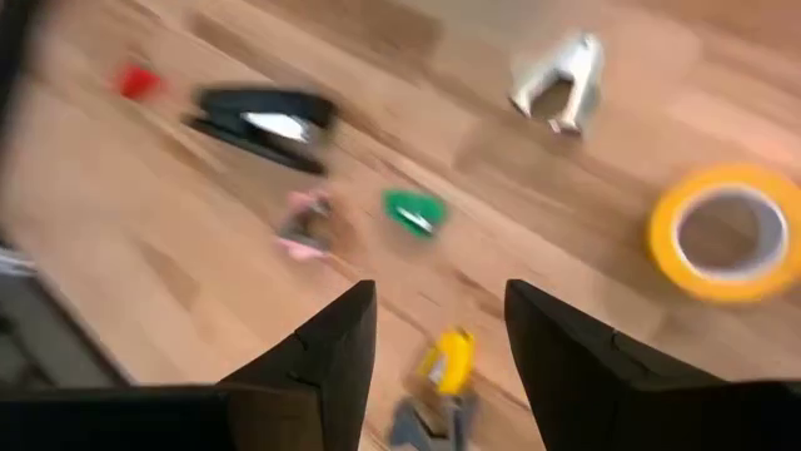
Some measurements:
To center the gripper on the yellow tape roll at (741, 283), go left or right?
Right.
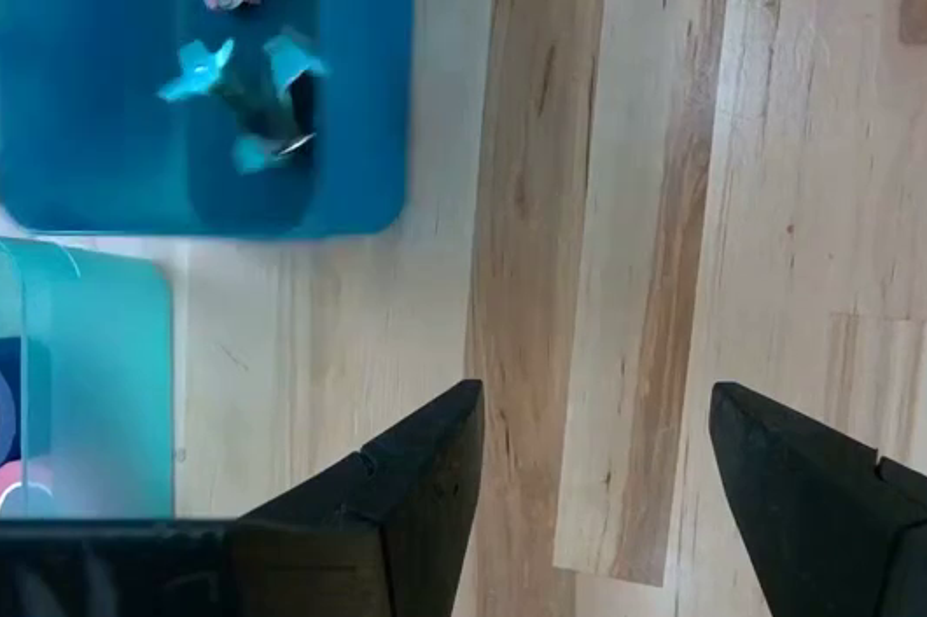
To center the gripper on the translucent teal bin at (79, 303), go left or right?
Left.
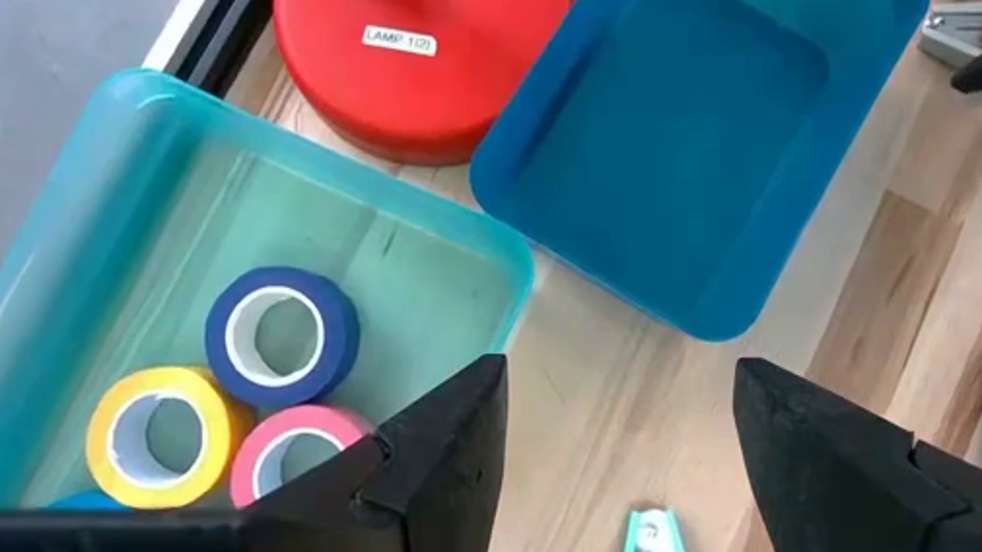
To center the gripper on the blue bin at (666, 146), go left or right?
Right.
